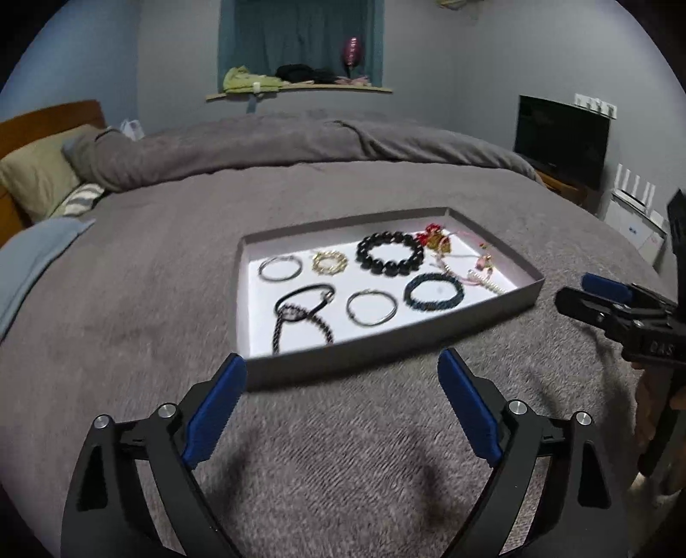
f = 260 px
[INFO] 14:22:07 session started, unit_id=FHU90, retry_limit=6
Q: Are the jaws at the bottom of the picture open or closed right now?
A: Wide open
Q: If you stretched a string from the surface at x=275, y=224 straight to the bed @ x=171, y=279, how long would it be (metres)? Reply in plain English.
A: Best guess: 0.177 m.
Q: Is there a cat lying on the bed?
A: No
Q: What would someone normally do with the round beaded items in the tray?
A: Wear them as bracelets
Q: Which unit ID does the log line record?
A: The log line records the unit ID FHU90.
